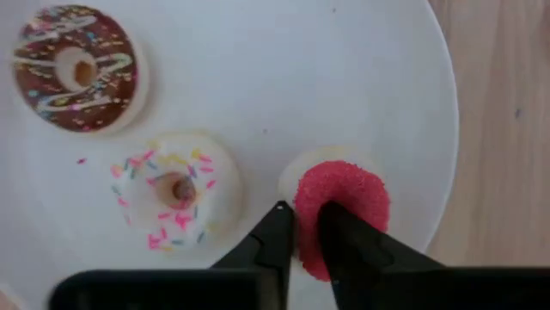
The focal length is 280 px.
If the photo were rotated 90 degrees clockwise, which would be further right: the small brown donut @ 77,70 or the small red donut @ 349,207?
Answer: The small brown donut.
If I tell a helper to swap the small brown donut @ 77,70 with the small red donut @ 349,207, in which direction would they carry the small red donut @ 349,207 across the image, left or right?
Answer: Left.
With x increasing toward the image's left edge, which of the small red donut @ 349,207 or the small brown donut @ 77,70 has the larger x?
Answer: The small brown donut.
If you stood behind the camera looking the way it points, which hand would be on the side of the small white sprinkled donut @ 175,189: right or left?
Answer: Left.
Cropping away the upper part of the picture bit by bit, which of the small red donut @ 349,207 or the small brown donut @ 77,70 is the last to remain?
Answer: The small red donut.
